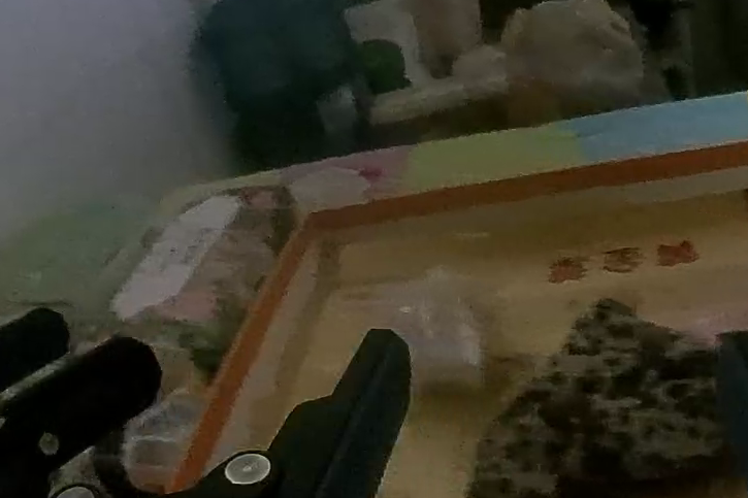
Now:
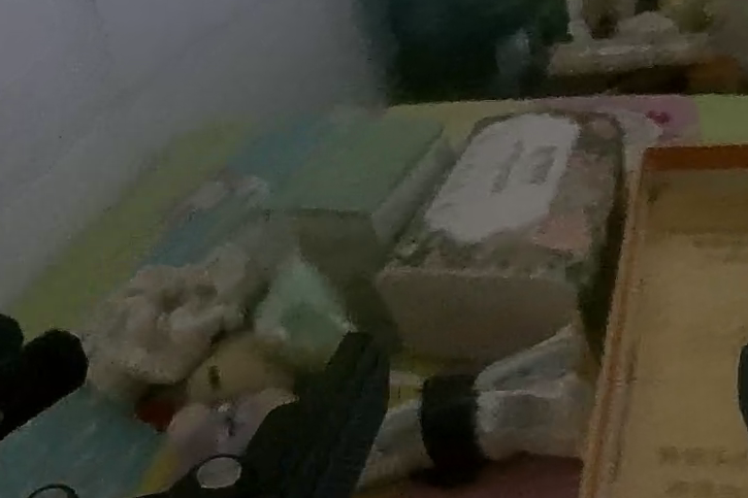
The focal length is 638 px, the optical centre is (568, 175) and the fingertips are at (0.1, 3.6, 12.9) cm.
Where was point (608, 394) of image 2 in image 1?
[201, 439]
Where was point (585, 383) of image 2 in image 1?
[193, 429]
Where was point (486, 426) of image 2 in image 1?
[127, 465]
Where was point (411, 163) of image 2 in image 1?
[113, 253]
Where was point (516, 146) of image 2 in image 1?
[189, 229]
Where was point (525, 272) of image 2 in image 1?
[152, 341]
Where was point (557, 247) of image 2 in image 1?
[178, 318]
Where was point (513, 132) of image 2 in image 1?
[195, 215]
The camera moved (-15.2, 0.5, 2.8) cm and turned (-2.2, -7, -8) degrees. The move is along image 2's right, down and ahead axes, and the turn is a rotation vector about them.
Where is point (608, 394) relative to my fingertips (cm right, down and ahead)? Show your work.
In image 1: (201, 439)
Lens distortion: too large to triangulate
Depth by eye ≈ 21.4 cm
Right of the camera ≈ 1.4 cm
Down from the camera ≈ 7.7 cm
Offset = (right, down, depth) − fingertips = (1.4, 7.7, 21.4) − (0.1, 3.6, 12.9) = (1.3, 4.1, 8.5) cm
If I closed now, would that point be between the fingertips? no
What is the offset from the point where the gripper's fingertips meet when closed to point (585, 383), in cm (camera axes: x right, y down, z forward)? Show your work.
In image 1: (193, 429)
Lens distortion: too large to triangulate
Depth by eye ≈ 23.0 cm
Right of the camera ≈ 0.6 cm
Down from the camera ≈ 7.8 cm
Offset = (right, down, depth) − fingertips = (0.6, 7.8, 23.0) − (0.1, 3.6, 12.9) = (0.5, 4.2, 10.1) cm
If I closed now, would that point be between the fingertips? no
